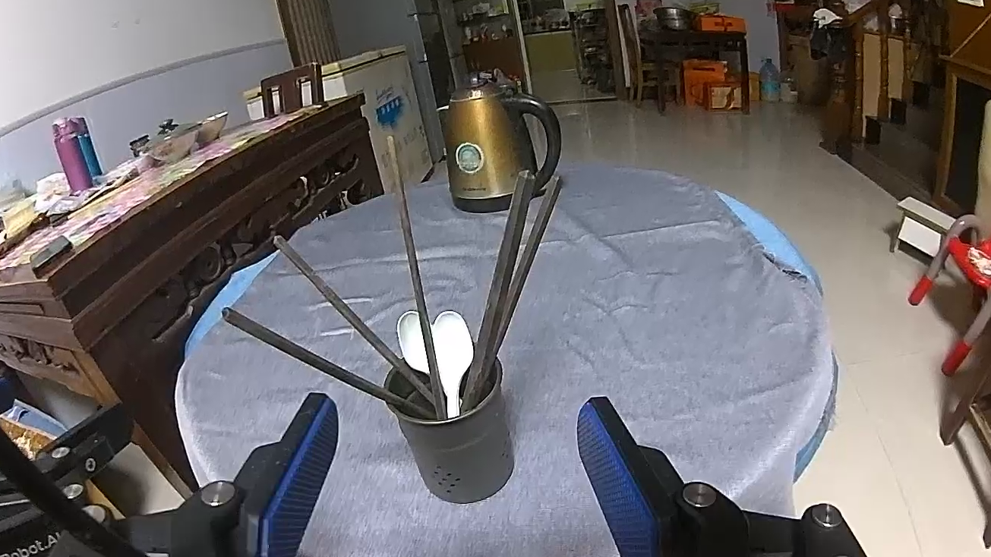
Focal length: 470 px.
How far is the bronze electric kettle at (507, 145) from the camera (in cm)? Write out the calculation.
Physical span: about 19.8 cm
Opposite edges: (446, 153), (560, 139)
Apparent span = sqrt((560 - 446)^2 + (153 - 139)^2) = 115 px
Depth = focal length * physical span / apparent span = 470 * 19.8 / 115 = 80.9 cm
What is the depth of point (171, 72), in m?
1.65
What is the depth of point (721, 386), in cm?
36.9
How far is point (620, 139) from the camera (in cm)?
309.8
